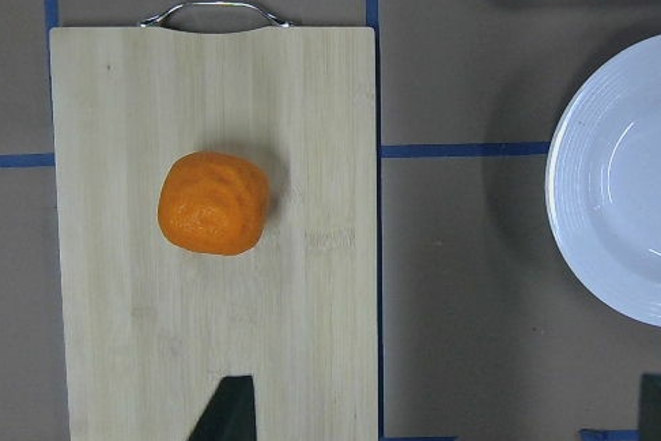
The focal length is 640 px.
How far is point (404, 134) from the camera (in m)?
0.501
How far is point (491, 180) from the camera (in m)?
0.506
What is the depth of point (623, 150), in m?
0.492
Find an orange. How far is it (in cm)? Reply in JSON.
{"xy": [214, 203], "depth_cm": 42.6}
